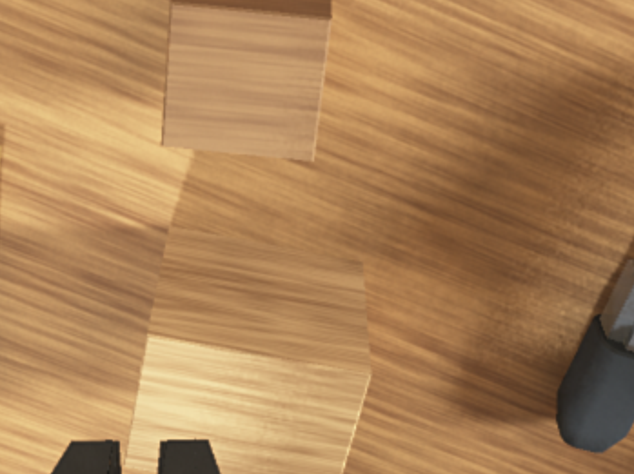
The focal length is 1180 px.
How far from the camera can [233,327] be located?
205 mm

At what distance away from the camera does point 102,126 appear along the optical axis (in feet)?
0.713

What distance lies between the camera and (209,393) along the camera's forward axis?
204 millimetres

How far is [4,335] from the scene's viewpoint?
0.793ft

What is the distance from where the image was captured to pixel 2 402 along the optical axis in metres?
0.251

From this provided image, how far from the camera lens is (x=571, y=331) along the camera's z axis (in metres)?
0.242
